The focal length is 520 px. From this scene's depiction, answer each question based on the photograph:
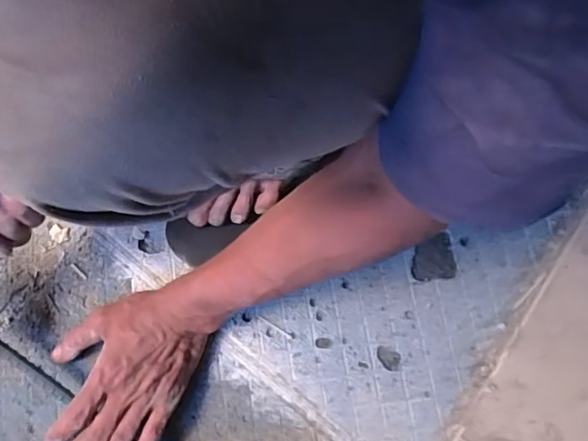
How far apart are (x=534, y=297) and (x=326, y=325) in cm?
20.9

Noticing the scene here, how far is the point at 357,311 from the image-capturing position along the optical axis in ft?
1.854

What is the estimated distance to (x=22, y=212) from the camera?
14.21 inches

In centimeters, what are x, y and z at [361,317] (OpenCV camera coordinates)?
(5.9, 9.0, 56.5)

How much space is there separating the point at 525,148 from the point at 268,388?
1.278ft

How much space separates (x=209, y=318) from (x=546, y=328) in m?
0.334

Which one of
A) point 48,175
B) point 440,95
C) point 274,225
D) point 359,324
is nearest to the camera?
point 48,175

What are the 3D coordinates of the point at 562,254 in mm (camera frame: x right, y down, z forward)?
(260, 26, 607)

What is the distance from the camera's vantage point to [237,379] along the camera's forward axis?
53.3cm

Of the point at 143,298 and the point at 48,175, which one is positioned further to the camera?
the point at 143,298

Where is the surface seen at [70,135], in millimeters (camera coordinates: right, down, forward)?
(-60, -22, 130)

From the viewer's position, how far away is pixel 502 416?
0.570 meters

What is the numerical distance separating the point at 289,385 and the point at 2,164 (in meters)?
0.444

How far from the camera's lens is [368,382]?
55.7 centimetres

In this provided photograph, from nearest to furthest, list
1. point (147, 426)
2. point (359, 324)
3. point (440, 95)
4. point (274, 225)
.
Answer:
point (440, 95), point (274, 225), point (147, 426), point (359, 324)

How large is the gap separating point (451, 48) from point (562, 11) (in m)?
0.054

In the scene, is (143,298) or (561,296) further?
(561,296)

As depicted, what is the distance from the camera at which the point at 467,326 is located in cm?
58.4

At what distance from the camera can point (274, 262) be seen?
407 millimetres

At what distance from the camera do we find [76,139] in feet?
0.431

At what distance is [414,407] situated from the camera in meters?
0.562

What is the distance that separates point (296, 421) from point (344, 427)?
45mm

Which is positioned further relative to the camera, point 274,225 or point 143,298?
point 143,298
